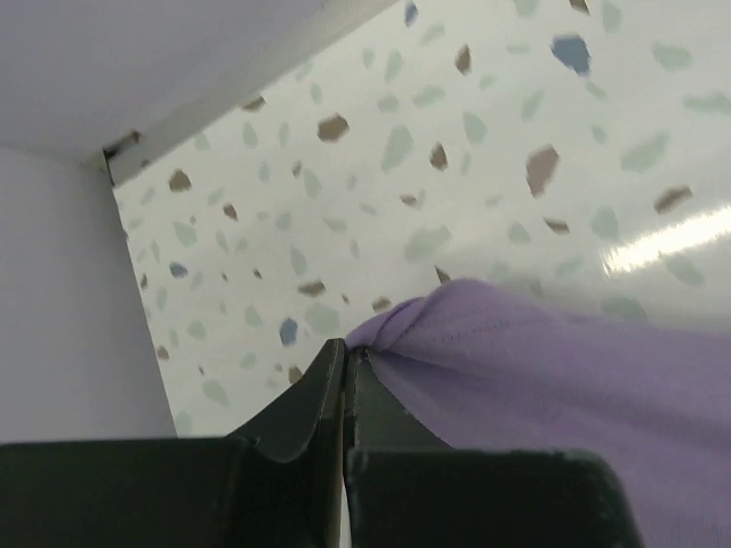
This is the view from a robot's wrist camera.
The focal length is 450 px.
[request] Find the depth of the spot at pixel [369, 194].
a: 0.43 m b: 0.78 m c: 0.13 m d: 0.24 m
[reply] d
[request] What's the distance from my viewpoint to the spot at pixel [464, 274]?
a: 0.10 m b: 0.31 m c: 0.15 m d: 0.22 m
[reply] d
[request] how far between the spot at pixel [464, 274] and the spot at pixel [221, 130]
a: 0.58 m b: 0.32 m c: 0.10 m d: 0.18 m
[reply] d
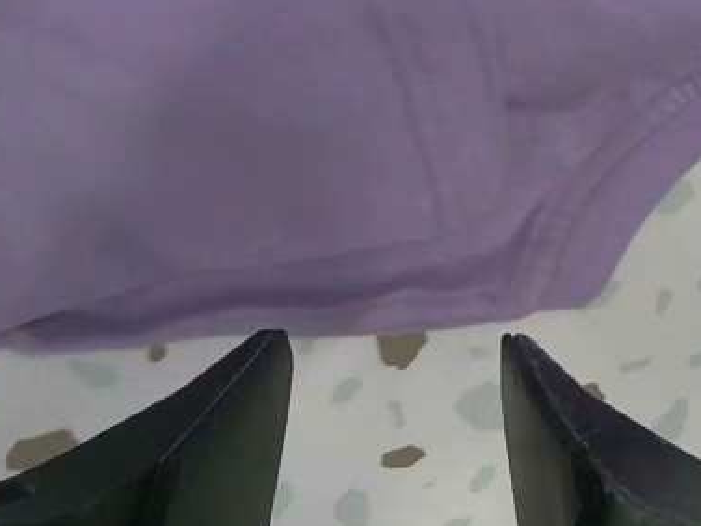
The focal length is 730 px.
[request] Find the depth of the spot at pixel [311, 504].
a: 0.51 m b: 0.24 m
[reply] b
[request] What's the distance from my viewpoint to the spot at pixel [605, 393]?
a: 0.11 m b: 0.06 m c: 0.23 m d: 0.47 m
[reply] c
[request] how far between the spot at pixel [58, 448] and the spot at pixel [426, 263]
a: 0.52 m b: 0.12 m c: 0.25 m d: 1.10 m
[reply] b
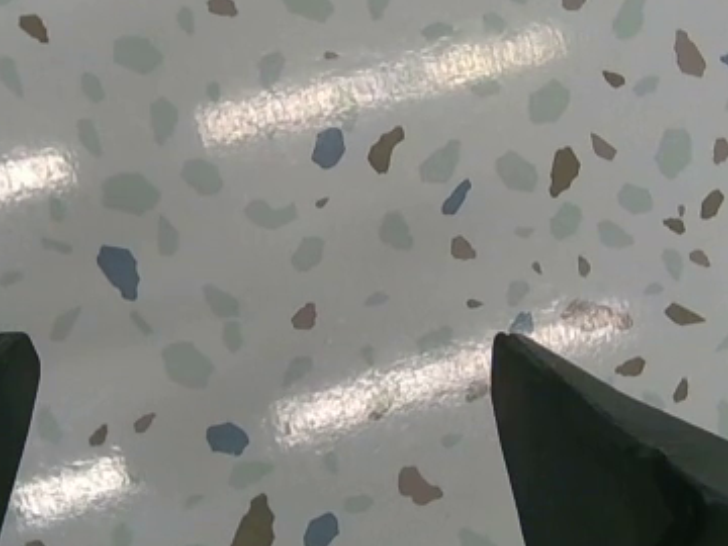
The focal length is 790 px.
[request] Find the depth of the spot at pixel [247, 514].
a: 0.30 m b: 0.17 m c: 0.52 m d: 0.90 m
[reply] a
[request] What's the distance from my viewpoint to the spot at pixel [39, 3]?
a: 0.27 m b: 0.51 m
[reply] a
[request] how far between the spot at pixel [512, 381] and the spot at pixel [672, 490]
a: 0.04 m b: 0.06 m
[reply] b
